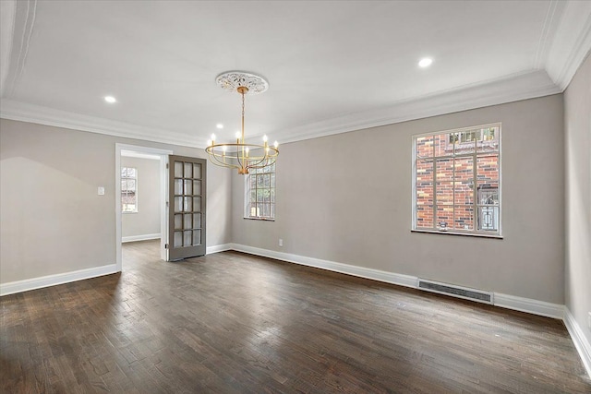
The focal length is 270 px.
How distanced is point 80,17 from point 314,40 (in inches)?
71.2

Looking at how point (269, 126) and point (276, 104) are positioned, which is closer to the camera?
point (276, 104)

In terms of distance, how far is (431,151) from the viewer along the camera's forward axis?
3.84 m

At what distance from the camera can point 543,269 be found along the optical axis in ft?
9.90

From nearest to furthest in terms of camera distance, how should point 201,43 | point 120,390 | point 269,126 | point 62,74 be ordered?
point 120,390 → point 201,43 → point 62,74 → point 269,126

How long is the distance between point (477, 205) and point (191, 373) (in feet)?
12.1

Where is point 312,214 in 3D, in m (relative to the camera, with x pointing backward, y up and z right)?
(-5.13, -0.34, 0.33)

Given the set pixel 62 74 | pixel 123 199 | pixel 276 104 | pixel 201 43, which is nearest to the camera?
pixel 201 43

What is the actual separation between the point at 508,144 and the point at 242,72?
322 cm

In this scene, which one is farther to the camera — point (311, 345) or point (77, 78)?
point (77, 78)

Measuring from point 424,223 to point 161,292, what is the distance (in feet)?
12.7

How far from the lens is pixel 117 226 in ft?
15.9

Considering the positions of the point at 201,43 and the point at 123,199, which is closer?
the point at 201,43

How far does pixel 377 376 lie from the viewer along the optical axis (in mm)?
2004

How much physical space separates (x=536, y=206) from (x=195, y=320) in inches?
159

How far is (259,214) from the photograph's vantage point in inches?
246

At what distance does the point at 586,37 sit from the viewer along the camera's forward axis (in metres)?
2.06

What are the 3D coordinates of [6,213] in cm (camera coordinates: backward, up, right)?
(-377, -23, -406)

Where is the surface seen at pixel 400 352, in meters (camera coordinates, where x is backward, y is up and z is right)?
(-2.31, -1.34, 0.90)

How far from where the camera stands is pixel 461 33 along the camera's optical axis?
224 cm

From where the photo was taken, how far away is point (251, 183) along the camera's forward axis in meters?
6.47

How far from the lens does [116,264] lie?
15.8 ft

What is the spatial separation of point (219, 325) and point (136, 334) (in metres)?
0.78
